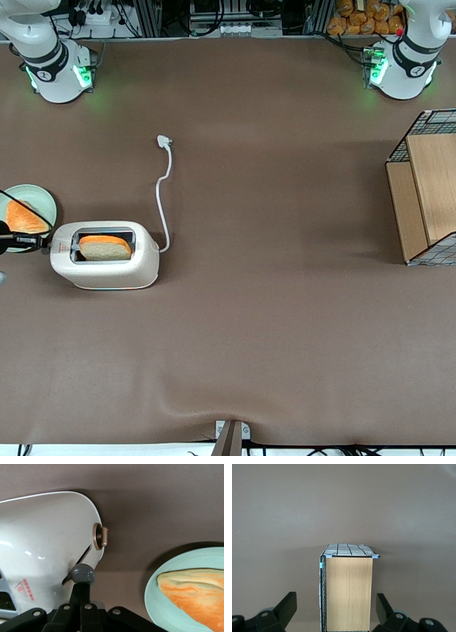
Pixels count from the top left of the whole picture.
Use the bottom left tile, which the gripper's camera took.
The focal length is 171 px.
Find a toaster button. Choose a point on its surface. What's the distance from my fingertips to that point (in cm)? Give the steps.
Where the fingertips would meet: pixel (83, 590), depth ≈ 15.5 cm
Toaster button: pixel (82, 574), depth ≈ 15.3 cm
Forward = object depth − fingertip depth = 15.3 − 15.5 = -0.2 cm
Right of the fingertips ≈ -0.1 cm
Down from the fingertips ≈ -1.5 cm
Total distance = √(forward² + right² + down²) = √((-0.2)² + (-0.1)² + (-1.5)²) = 1.5 cm
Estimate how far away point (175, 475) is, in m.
0.227
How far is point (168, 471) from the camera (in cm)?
22.7
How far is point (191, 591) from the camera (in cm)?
24.1
